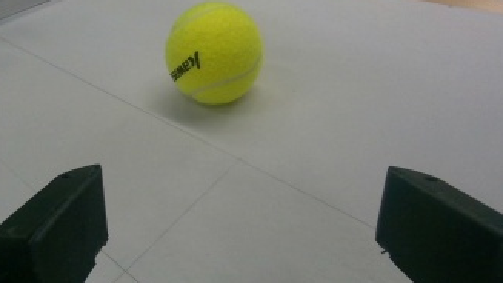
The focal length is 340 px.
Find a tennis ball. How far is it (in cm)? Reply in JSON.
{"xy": [214, 45], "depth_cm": 20.1}
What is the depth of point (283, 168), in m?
0.201
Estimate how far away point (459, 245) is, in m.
0.071
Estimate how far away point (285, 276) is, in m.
0.155
